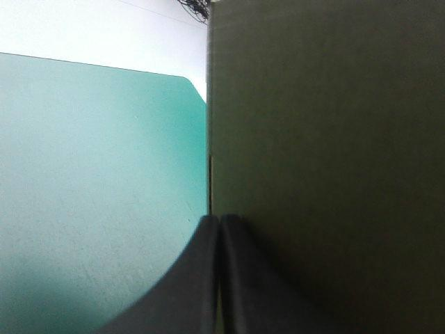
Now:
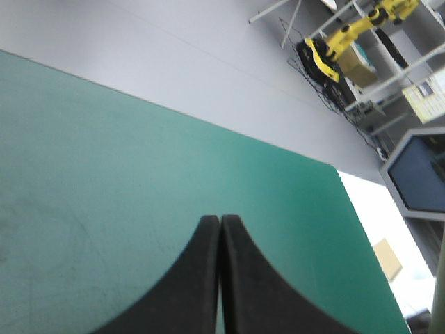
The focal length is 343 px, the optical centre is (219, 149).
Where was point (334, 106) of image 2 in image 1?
[201, 17]
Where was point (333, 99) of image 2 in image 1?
[199, 10]
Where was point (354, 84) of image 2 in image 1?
out of view
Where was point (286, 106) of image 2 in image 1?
[152, 25]
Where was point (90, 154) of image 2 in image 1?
out of view
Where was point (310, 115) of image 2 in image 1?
[180, 31]
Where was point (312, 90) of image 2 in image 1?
[177, 3]
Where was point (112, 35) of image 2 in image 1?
out of view
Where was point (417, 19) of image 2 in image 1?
out of view
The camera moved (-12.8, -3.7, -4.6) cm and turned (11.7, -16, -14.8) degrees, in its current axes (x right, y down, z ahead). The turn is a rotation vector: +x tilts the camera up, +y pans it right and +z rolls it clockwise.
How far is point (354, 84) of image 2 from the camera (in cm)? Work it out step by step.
Same point in image 1: out of view, so can't triangulate
Estimated depth ~ 396.4 cm
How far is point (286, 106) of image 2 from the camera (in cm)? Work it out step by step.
Same point in image 1: (152, 25)
Lens distortion: small
Without the rotation = (152, 25) rotated by (-11.7, 16, 14.8) degrees = (272, 100)
Disparity in x = 272 - 286 = -14 px
Pixels from centre = 272 - 219 = 53 px
Depth = (focal length * move right - pixels from centre * move ahead) / disparity = (343 * (-12.8) - 53 * (-4.6)) / (-14) = (-4390.4 - (-243.8)) / (-14) = -4146.6 / (-14) = 296.2 cm
